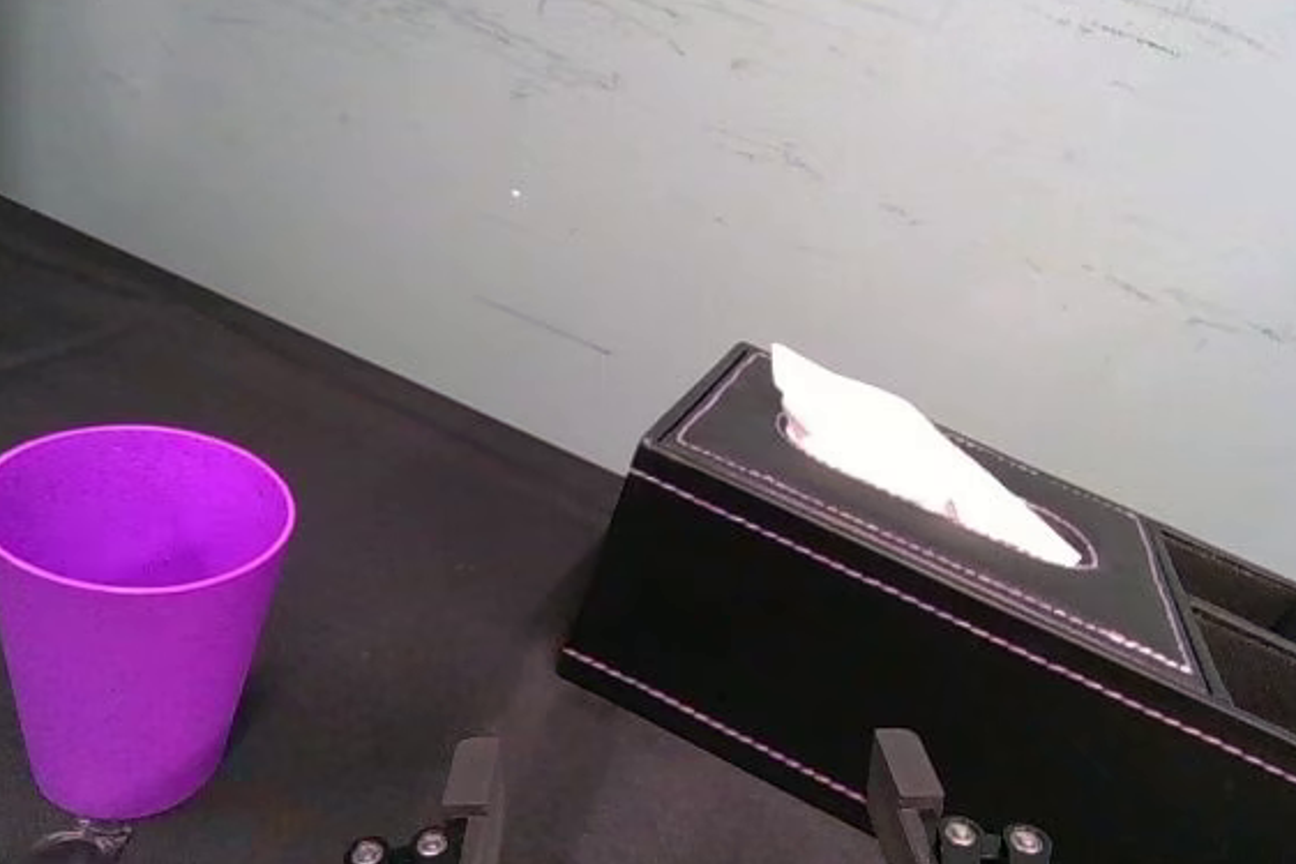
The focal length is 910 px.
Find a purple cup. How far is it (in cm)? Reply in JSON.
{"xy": [132, 609], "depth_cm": 17.7}
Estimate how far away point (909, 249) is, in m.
0.602
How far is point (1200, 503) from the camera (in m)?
0.602
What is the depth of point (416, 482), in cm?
38.8
